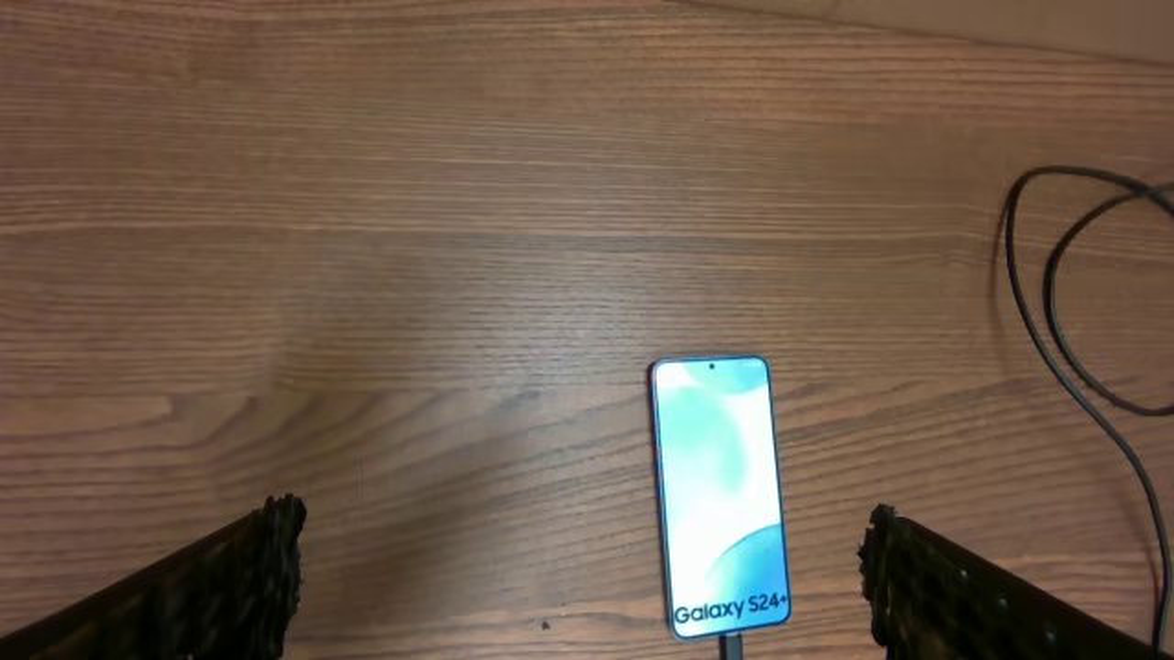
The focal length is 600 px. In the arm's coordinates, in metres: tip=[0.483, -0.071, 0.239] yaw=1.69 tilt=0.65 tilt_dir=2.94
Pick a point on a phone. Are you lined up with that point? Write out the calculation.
Phone: pixel (727, 580)
Spot straight below the gripper: (482, 459)
Offset right in the image ≈ 0.141 m
Offset up in the image ≈ -0.068 m
Image right, in the arm's axes = (cos(yaw), sin(yaw)) = (cos(1.69), sin(1.69)) = (-0.119, 0.993)
Image up, in the arm's axes = (-sin(yaw), cos(yaw)) = (-0.993, -0.119)
Move = offset right × image right + offset up × image up = 0.141 × (-0.119, 0.993) + (-0.068) × (-0.993, -0.119) = (0.051, 0.148) m
Goal = tip + move = (0.483, -0.071) + (0.051, 0.148) = (0.534, 0.077) m
Distance to move = √(0.051² + 0.148²) = 0.157 m
Lined up (within 0.02 m)? 0.157 ≥ 0.02, so no
